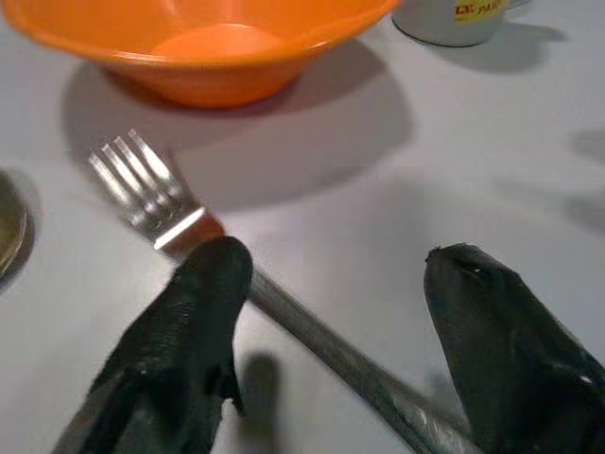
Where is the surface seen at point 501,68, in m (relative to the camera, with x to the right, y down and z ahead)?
(0.121, -0.099, 0.238)

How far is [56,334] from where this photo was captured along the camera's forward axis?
0.131m

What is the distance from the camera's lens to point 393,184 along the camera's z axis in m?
0.178

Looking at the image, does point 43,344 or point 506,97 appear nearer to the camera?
point 43,344

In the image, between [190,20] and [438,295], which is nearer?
[438,295]

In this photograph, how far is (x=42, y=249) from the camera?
151 millimetres

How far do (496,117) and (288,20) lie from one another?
13.3 centimetres

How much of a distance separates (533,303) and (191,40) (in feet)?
0.787

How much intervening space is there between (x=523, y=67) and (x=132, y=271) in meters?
0.251

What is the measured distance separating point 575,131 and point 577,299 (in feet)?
0.345

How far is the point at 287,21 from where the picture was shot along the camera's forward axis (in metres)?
0.231

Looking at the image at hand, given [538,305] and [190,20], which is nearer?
[538,305]

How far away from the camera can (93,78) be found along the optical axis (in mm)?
217

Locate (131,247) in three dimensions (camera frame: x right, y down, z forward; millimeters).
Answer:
(-69, 8, 152)

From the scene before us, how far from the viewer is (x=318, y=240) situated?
158mm

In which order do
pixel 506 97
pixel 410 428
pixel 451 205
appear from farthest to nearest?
pixel 506 97
pixel 451 205
pixel 410 428

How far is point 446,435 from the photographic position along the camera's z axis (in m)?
0.116

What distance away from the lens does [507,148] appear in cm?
19.4

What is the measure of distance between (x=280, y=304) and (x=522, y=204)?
0.384 ft

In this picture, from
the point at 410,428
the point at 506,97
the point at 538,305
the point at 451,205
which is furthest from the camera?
the point at 506,97

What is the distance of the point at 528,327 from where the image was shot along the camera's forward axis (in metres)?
0.065

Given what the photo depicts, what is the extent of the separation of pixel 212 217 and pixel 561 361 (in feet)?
0.432

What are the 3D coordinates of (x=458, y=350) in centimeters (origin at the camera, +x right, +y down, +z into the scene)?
(3.3, 2.6, 8.3)
